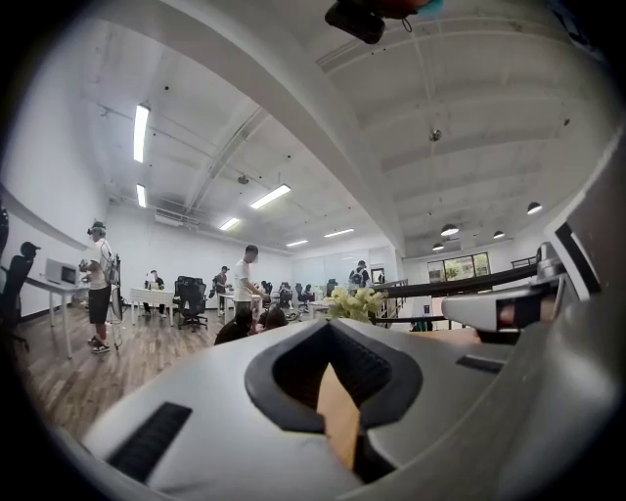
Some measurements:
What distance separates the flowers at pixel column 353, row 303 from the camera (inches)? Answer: Roughly 19.2in
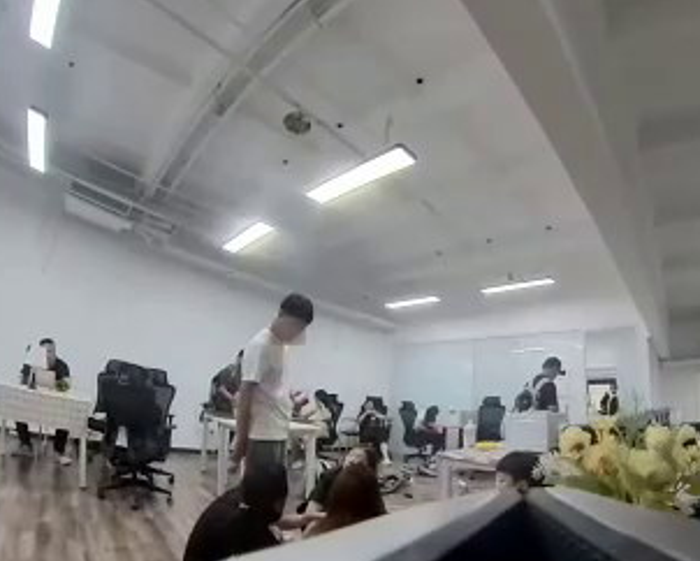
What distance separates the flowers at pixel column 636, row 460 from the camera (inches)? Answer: Roughly 9.5in
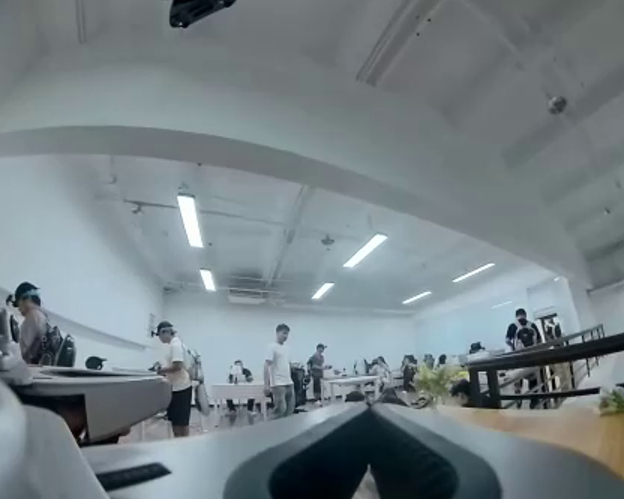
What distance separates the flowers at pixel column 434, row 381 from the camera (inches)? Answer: Roughly 26.8in
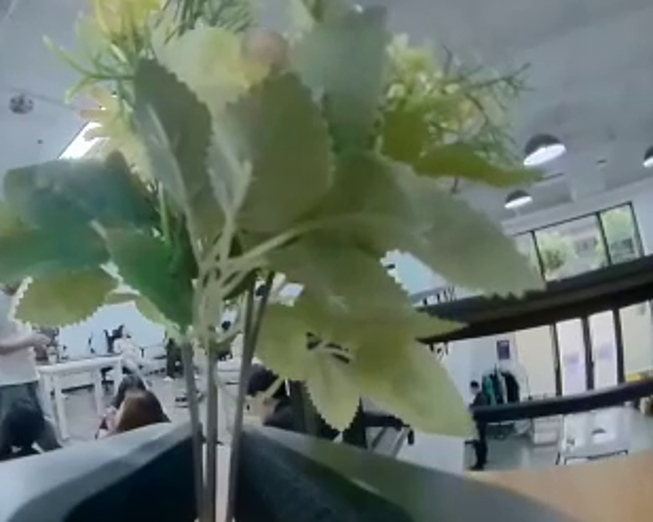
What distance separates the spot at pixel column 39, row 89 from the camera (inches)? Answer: Roughly 77.3in
